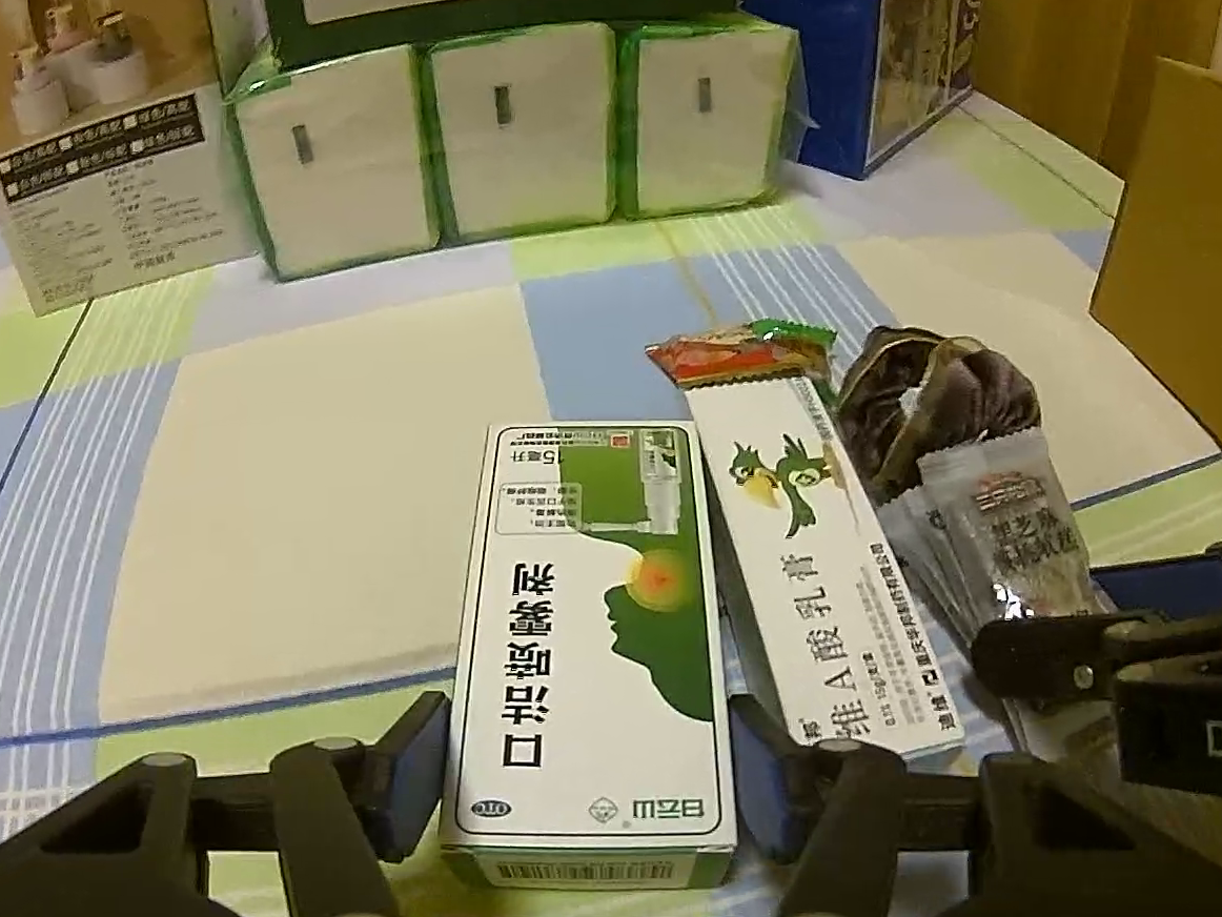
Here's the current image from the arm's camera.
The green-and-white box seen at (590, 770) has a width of 2.1 inches.
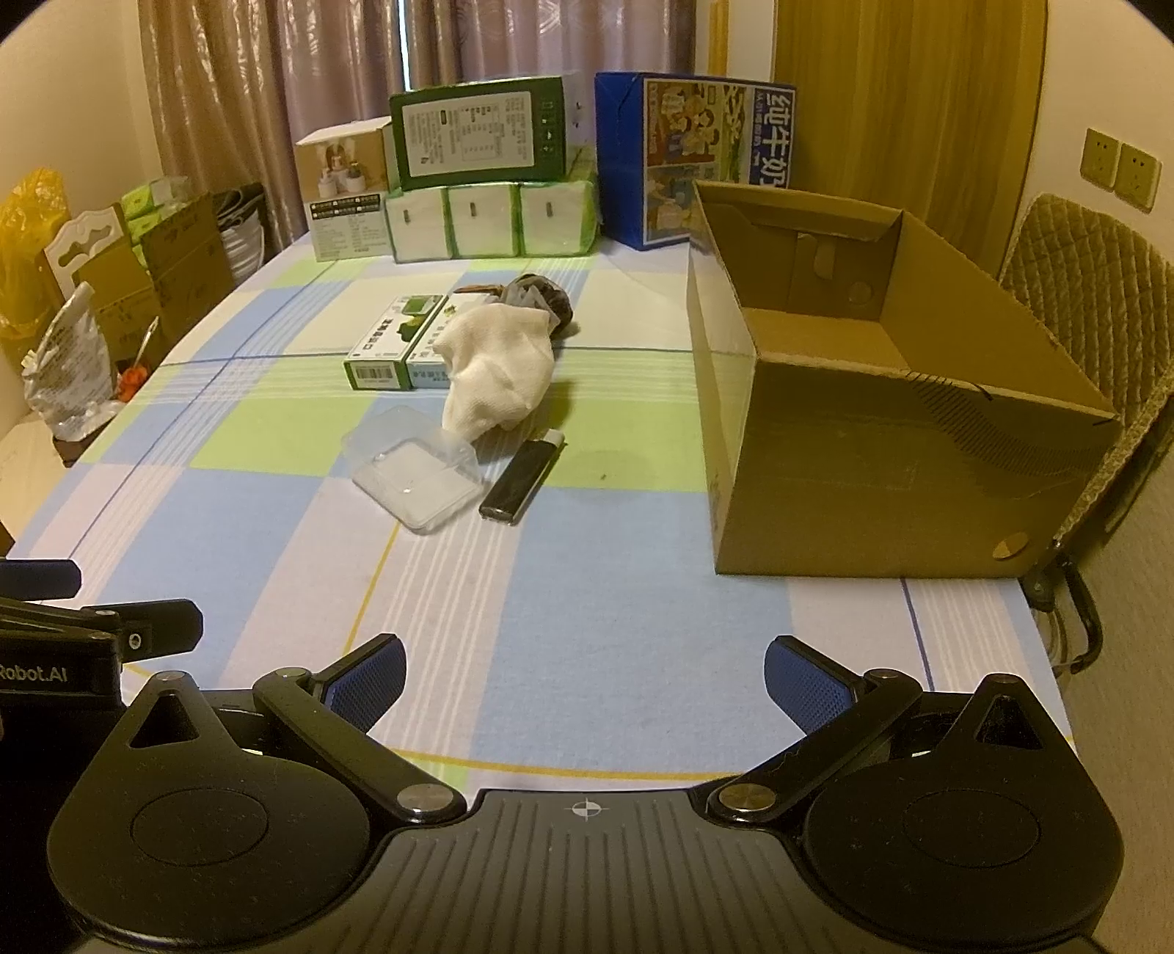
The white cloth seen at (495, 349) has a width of 2.7 inches.
